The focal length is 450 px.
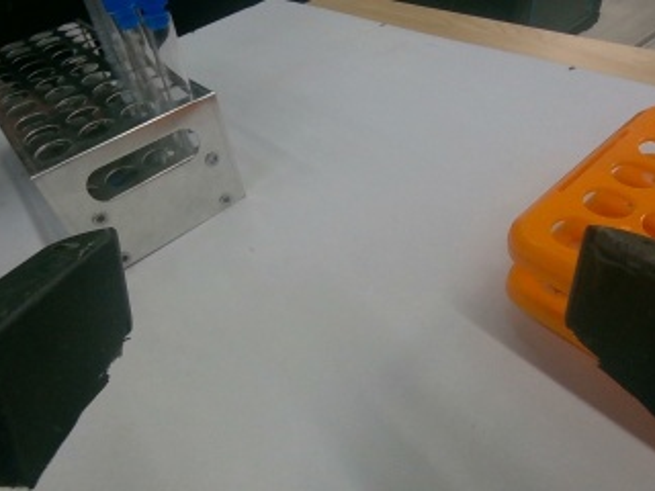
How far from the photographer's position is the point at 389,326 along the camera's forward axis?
0.678 feet

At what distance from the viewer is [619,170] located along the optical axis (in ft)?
0.625

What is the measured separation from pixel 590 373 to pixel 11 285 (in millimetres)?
195

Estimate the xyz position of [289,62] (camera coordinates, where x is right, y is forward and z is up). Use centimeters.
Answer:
(-3.7, 43.0, 17.8)

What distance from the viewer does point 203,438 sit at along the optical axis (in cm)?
18.0

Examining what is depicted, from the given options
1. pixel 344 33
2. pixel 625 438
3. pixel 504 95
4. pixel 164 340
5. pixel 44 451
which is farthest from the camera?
pixel 344 33

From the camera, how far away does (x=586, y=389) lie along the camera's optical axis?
175mm

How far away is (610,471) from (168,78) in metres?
0.268

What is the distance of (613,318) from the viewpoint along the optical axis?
0.246 ft

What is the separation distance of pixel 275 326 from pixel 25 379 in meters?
0.158

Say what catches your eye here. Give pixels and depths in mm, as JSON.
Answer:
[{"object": "metal rack", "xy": [148, 172], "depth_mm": 240}]

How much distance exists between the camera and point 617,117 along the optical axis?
0.971 ft

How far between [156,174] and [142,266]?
5.5 cm

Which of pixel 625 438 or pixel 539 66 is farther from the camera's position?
pixel 539 66

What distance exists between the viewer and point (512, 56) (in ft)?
1.238

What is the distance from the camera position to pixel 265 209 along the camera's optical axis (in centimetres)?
27.8

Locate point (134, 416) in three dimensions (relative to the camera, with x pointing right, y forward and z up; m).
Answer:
(-0.084, 0.191, -0.075)
